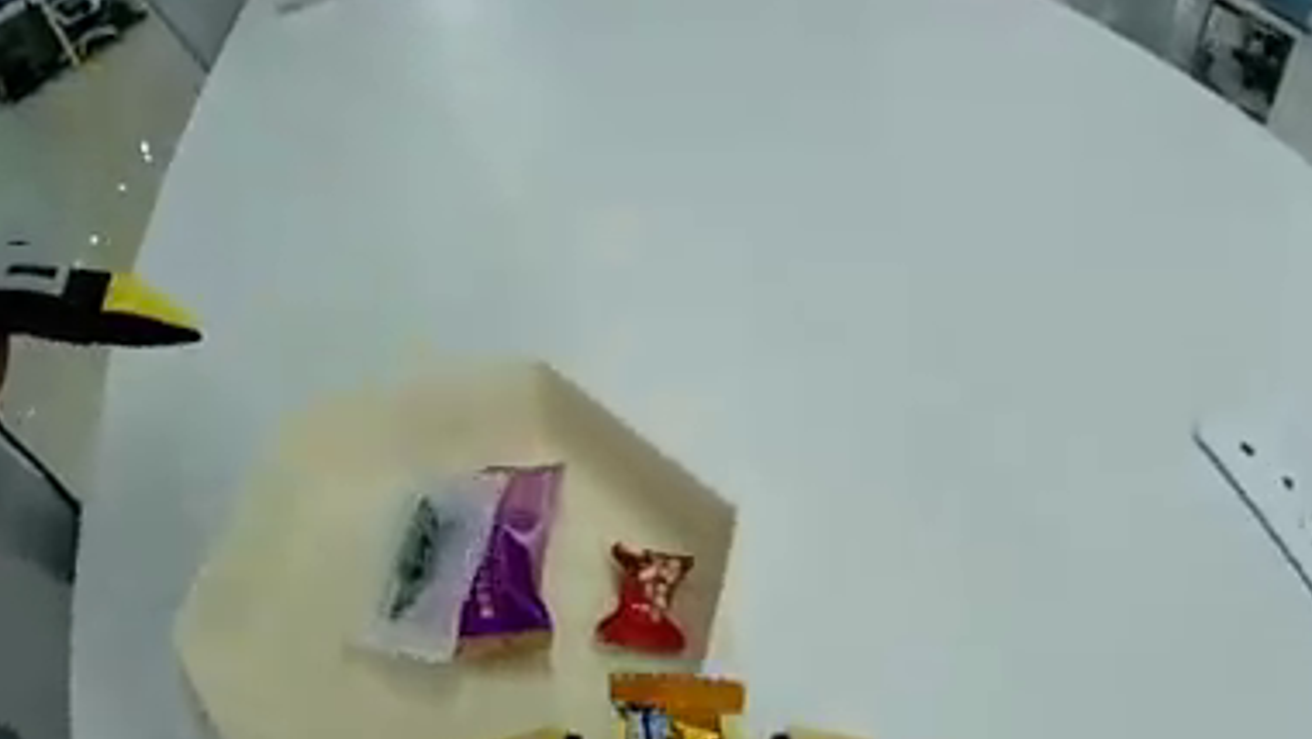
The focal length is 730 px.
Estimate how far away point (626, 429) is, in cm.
28.6
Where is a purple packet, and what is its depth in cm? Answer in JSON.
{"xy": [505, 616], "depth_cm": 24.7}
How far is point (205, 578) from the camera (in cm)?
23.7
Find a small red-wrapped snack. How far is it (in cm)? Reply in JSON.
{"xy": [650, 574], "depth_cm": 25.6}
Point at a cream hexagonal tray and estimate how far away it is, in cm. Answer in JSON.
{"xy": [322, 720], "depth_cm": 23.2}
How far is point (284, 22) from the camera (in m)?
0.811
